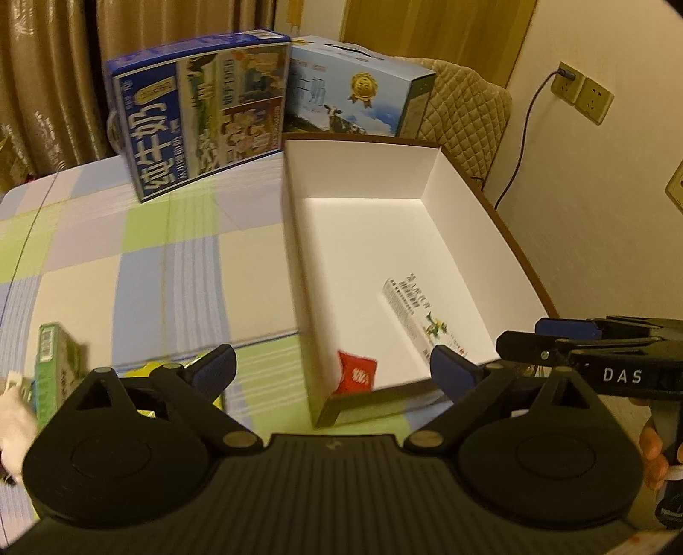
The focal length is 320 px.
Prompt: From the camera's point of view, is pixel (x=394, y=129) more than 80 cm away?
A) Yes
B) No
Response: B)

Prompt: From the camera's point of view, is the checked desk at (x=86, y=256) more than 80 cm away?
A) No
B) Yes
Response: A)

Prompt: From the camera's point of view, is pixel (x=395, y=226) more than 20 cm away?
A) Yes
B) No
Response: A)

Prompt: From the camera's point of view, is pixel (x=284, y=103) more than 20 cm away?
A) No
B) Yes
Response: B)

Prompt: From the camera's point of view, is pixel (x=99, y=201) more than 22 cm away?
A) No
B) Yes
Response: B)

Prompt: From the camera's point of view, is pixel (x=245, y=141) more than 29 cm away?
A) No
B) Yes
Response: B)

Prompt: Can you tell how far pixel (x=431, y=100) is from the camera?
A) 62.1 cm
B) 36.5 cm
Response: A)

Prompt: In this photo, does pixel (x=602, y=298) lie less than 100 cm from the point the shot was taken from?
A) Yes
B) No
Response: A)

